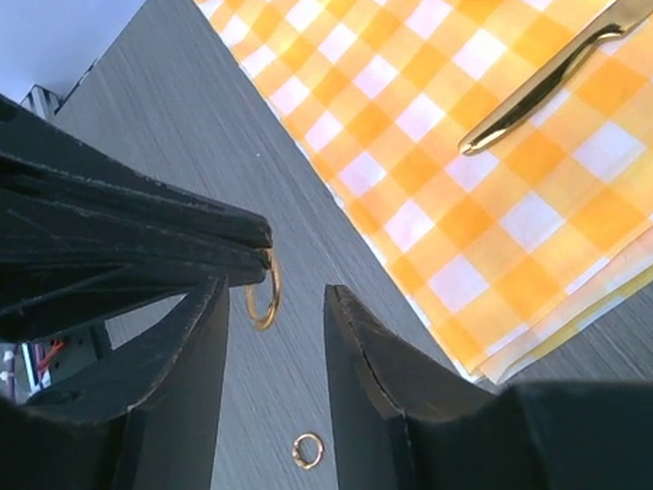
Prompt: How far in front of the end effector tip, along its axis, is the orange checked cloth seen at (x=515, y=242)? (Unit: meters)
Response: 0.111

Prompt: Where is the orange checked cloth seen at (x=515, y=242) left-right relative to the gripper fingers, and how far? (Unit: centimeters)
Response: right by 12.9

